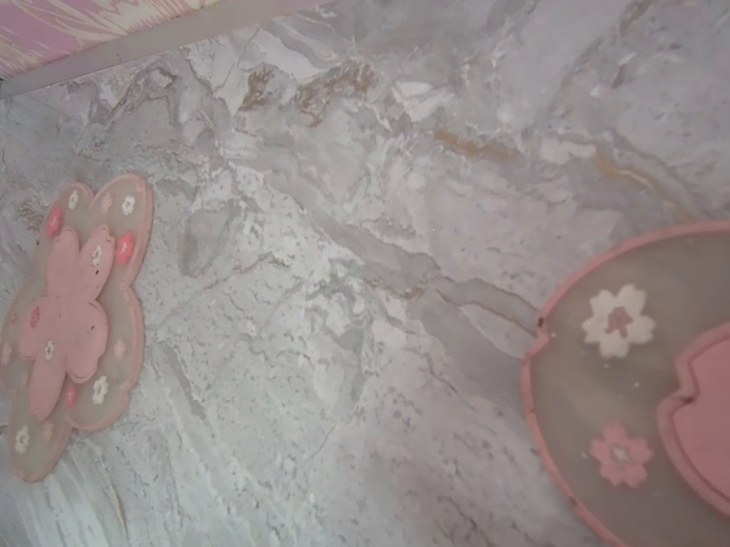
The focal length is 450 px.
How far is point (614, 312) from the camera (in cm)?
9.9
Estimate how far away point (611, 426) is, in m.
0.095
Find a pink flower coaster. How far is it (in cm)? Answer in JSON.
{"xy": [71, 335], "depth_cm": 22.9}
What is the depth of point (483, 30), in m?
0.132
